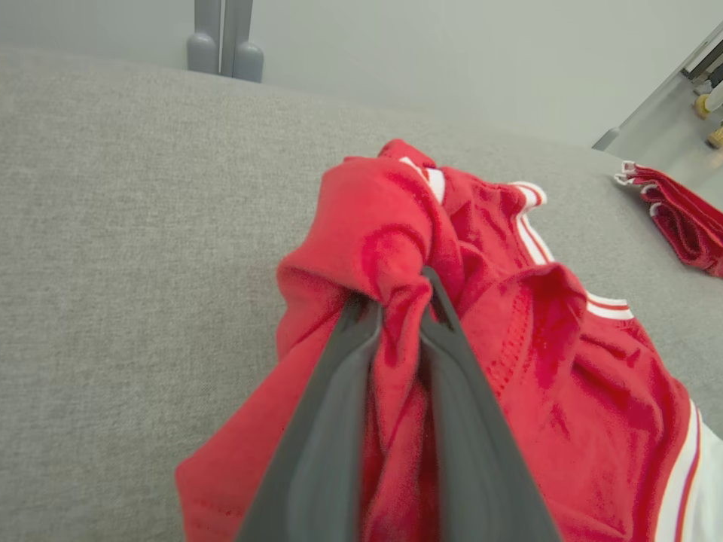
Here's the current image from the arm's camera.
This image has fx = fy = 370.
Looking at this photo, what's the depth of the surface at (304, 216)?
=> 22.4 cm
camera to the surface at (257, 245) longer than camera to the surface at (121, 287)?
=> Yes
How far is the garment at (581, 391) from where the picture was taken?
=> 21.8 cm
